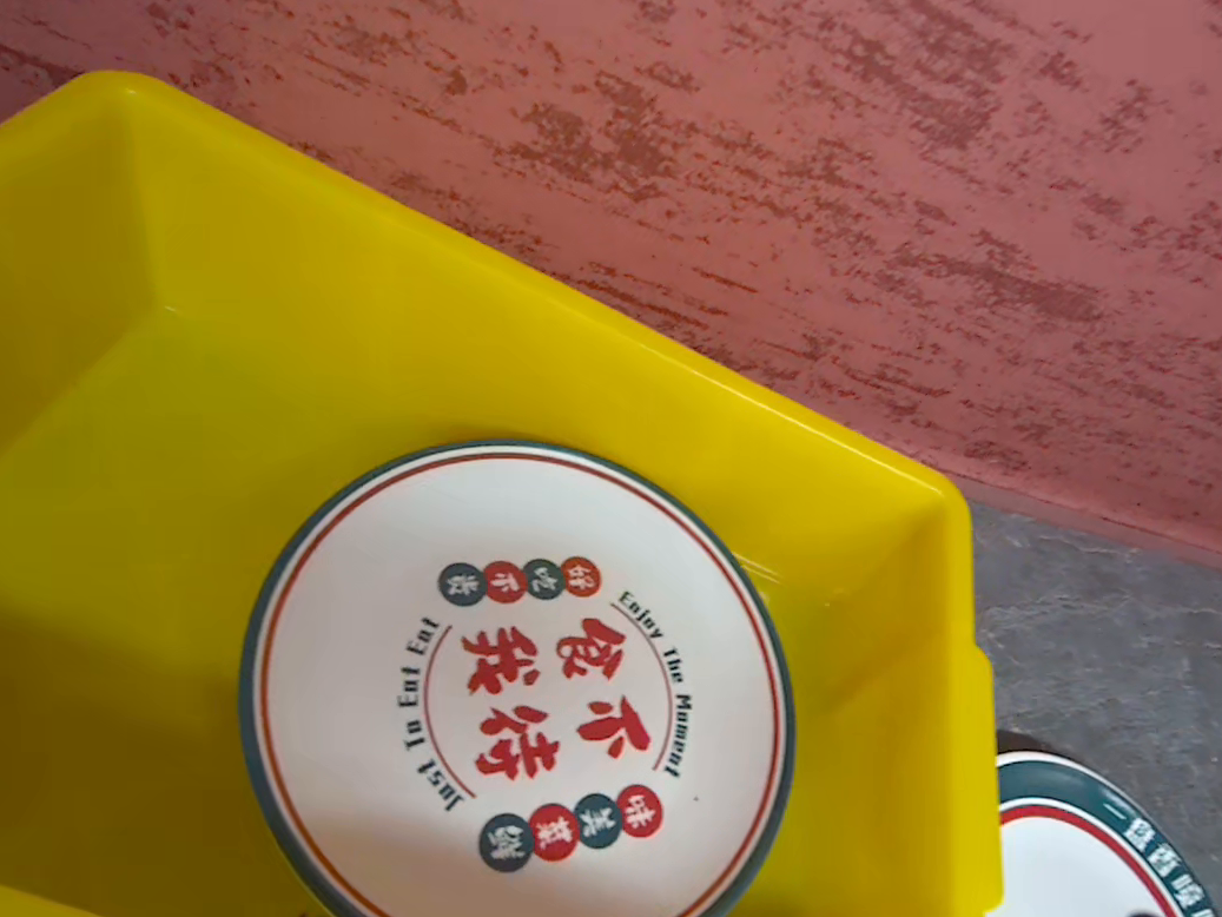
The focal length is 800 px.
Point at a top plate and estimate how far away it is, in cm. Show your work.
Position in the image: (522, 700)
Edge pixels: (244, 716), (792, 716)
Span in pixels = 792 - 244 = 548 px
Real span ≈ 19.3 cm
Depth = focal length * real span / span in pixels = 800 * 19.3 / 548 = 28.2 cm
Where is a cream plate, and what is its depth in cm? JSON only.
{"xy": [1096, 866], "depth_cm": 38.5}
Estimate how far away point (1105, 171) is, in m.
0.38
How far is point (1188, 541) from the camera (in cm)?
62.0
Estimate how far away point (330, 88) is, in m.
0.34
